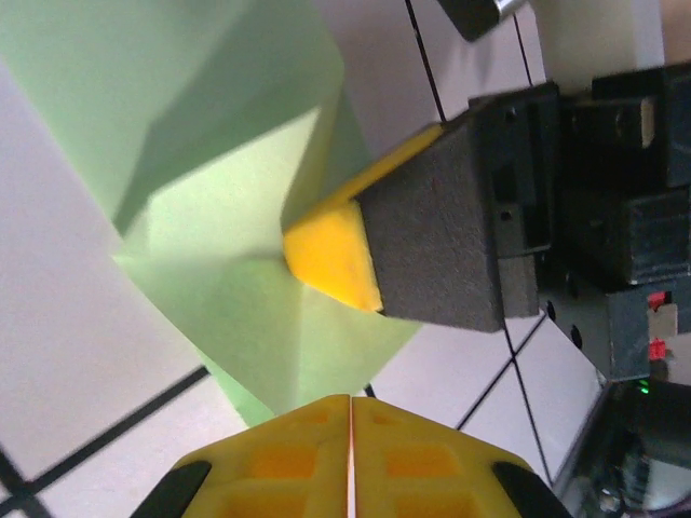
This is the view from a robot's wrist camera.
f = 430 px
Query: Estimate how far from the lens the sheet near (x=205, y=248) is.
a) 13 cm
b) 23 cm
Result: a)
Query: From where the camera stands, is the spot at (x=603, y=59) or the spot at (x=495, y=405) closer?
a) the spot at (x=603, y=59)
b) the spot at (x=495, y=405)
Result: a)
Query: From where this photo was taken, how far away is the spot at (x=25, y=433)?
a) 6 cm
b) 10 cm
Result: b)
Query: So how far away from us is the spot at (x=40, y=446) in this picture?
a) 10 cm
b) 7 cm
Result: a)
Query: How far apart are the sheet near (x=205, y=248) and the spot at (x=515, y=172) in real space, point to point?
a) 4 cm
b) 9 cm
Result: b)
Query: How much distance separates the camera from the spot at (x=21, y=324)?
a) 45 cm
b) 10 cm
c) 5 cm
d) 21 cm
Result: b)
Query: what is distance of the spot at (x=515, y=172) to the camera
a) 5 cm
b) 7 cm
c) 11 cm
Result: c)
